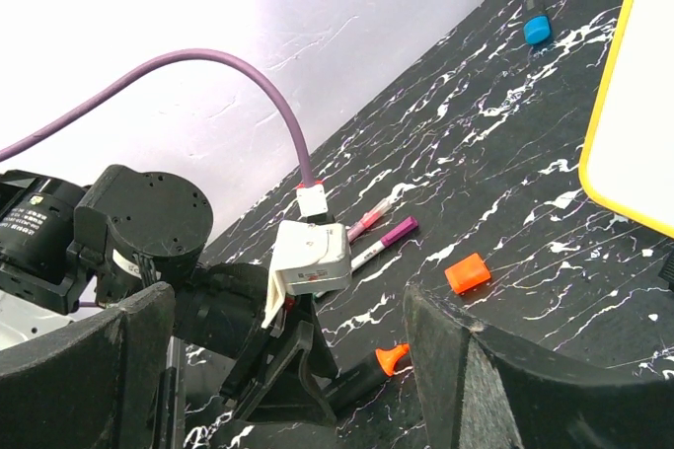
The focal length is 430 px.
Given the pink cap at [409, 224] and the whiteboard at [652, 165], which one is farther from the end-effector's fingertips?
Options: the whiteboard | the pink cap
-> the pink cap
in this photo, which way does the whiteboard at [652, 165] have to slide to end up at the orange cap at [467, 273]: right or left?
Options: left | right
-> left
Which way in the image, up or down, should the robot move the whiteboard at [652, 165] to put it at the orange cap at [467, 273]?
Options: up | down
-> down
